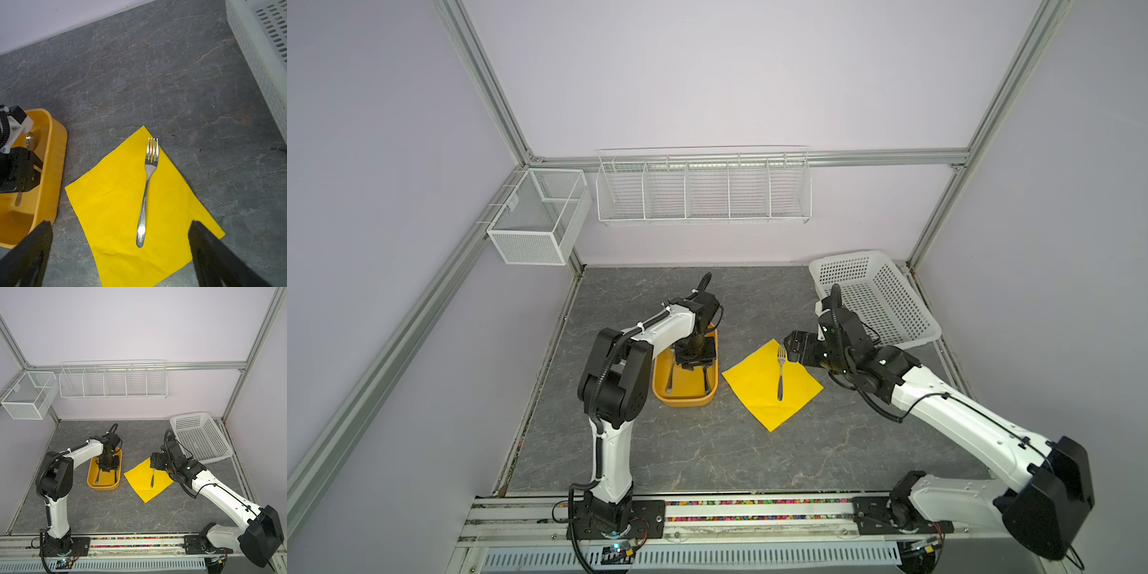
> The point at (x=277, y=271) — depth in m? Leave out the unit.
0.226
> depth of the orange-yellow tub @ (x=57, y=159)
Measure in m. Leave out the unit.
0.307
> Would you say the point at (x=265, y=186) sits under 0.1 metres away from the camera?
no
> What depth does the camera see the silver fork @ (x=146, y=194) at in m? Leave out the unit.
0.276
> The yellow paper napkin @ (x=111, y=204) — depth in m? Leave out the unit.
0.289
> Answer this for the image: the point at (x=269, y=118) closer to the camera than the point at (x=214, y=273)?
no
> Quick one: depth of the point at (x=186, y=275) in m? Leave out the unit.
0.244
